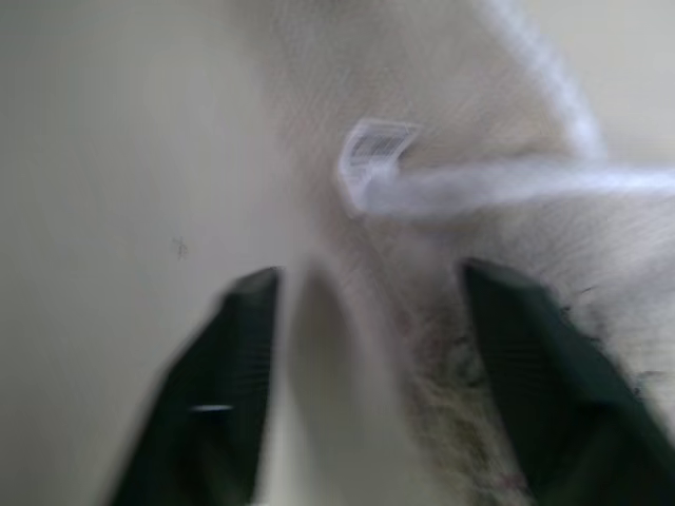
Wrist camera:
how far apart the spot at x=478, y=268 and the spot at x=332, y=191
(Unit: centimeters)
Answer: About 5.2 centimeters.
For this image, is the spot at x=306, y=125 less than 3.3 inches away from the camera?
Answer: No.
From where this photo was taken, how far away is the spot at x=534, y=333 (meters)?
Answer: About 0.070 meters.
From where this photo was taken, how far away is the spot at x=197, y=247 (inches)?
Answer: About 4.6 inches.
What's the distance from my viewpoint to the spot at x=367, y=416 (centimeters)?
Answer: About 10.5 centimeters.
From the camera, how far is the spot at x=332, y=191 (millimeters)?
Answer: About 129 millimeters.
